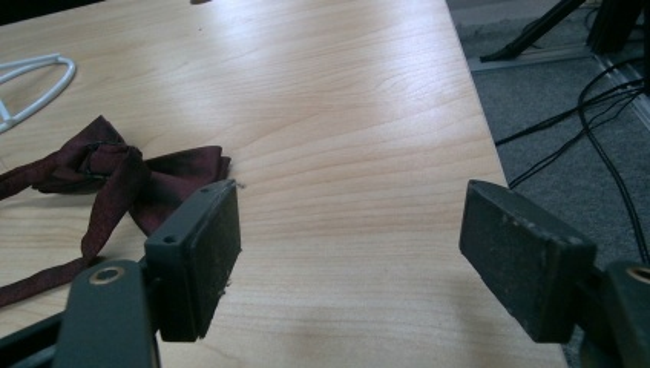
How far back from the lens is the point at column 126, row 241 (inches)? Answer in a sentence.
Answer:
The photo places the point at column 126, row 241 at a depth of 6.7 inches.
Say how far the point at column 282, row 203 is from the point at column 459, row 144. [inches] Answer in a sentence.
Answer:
The point at column 459, row 144 lies at a distance from the point at column 282, row 203 of about 3.5 inches.
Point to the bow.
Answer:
column 115, row 172
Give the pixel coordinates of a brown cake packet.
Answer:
I can't tell, because I don't see any brown cake packet.
